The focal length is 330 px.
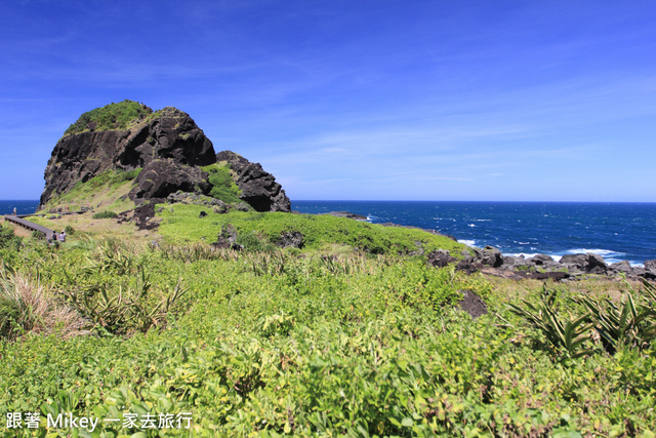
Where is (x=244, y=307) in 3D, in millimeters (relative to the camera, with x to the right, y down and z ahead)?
(-1679, 1772, 6699)

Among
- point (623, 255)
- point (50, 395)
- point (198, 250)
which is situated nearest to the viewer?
point (50, 395)

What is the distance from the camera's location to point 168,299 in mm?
7051

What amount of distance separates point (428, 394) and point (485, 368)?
969mm

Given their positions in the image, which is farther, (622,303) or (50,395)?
(622,303)

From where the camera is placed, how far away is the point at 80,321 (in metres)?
6.54

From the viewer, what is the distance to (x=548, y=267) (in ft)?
93.9

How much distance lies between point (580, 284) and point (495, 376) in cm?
1515

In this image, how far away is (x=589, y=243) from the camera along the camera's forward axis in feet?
168

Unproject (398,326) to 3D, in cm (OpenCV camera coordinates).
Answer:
(95, 145, 449)

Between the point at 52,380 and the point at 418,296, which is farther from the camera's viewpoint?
the point at 418,296

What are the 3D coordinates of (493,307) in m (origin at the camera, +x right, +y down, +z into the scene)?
(3.00, 1.60, 6.04)

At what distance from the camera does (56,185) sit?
56.8 metres

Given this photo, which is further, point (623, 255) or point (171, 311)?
point (623, 255)

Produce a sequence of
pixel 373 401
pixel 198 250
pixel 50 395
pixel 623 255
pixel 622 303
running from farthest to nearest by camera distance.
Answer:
pixel 623 255 > pixel 198 250 > pixel 622 303 > pixel 50 395 > pixel 373 401

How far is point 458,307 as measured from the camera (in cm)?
569

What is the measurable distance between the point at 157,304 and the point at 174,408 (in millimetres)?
4896

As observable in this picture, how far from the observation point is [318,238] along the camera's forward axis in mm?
22922

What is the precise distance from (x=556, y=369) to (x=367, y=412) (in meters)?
2.09

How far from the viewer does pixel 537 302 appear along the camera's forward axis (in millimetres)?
5375

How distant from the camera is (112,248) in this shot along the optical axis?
1316 cm

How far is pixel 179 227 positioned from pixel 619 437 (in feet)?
84.5

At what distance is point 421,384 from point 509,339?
1899 mm
